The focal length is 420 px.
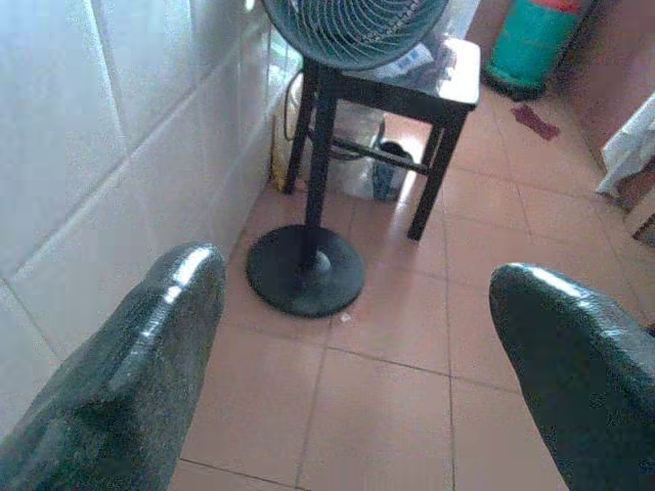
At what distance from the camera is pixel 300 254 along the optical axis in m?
0.947

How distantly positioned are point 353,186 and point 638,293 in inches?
32.18

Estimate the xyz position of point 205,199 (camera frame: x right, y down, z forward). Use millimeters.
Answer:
(-213, -76, 710)

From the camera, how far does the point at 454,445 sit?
0.786 metres

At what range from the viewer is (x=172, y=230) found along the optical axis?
1.979 ft

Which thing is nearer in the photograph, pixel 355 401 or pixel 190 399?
pixel 190 399

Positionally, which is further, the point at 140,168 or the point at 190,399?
the point at 140,168

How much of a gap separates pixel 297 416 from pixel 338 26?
655mm

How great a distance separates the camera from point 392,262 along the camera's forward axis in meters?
1.046

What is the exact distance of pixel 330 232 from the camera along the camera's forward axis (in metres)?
1.049

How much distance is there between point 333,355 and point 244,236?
0.367m

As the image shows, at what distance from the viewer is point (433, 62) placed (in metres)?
0.810

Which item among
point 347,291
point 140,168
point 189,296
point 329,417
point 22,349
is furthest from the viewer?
point 347,291

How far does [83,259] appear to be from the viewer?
1.372 feet

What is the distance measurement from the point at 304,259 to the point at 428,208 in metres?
0.339

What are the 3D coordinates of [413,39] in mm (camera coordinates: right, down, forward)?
(105, -256, 518)

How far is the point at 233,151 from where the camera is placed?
79.8 centimetres

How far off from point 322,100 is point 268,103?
1.057 ft

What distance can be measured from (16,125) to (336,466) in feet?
2.263

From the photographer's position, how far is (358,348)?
0.884 metres

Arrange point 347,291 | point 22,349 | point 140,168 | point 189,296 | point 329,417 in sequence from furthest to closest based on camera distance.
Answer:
point 347,291, point 329,417, point 140,168, point 22,349, point 189,296

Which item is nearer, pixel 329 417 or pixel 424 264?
pixel 329 417

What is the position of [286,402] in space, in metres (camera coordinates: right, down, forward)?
(-0.084, 0.303, 0.794)
